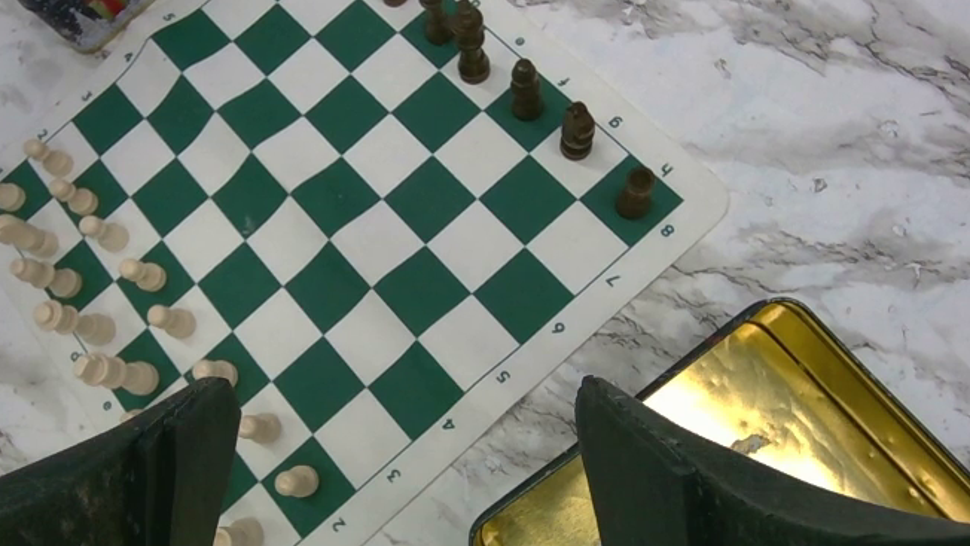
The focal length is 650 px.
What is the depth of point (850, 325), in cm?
30.1
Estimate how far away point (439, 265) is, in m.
0.342
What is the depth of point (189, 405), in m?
0.123
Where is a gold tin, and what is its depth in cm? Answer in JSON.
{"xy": [771, 389], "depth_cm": 29.8}
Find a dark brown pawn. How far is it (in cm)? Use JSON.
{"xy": [577, 121], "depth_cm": 31.0}
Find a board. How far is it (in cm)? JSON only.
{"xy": [397, 255], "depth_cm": 34.7}
